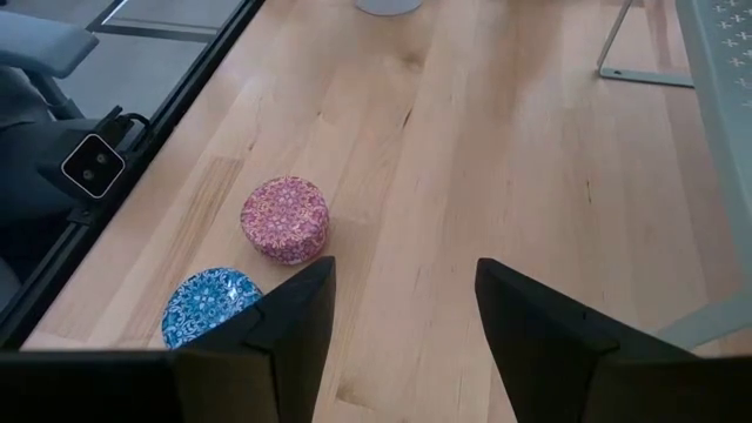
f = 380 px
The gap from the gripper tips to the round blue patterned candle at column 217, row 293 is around 0.179 meters.
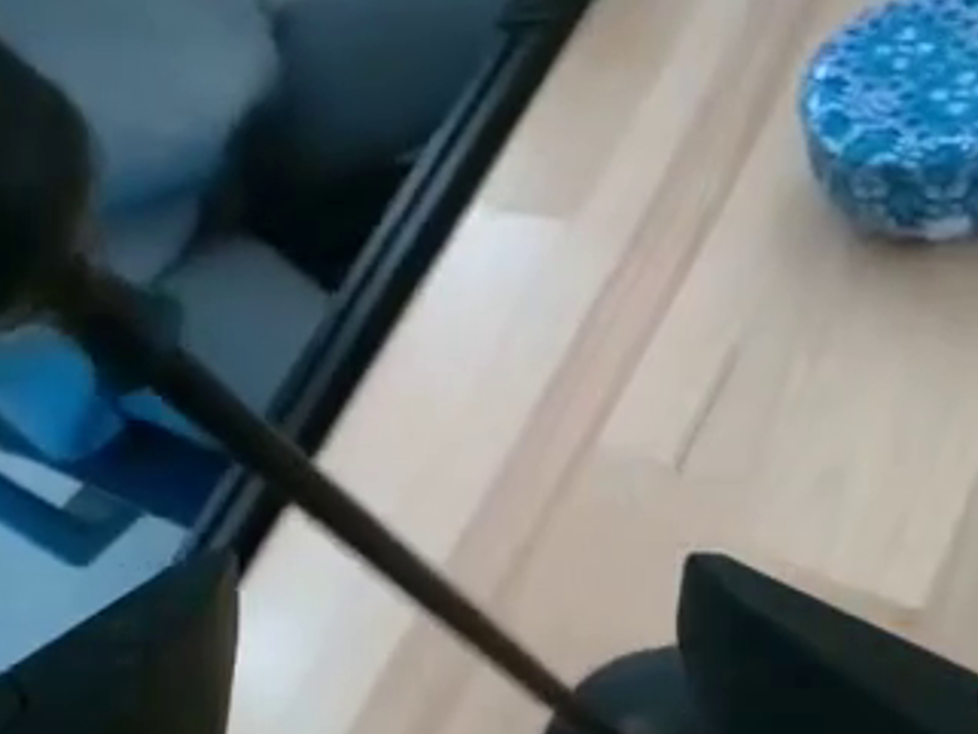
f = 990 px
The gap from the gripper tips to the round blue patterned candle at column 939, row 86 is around 0.208 meters.
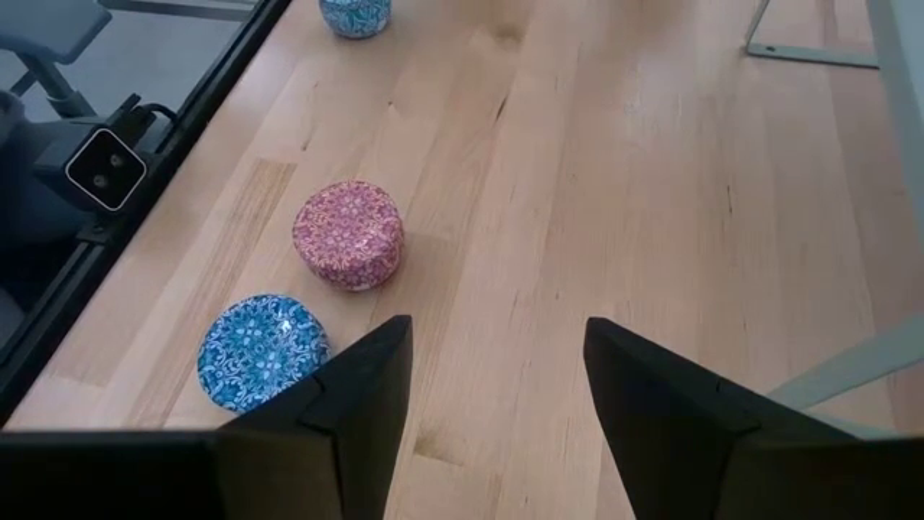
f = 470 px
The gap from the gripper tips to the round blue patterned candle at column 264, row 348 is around 0.169 meters.
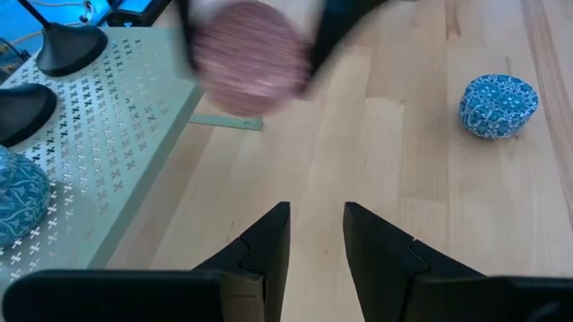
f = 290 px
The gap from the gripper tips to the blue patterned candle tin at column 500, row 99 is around 0.279 meters.
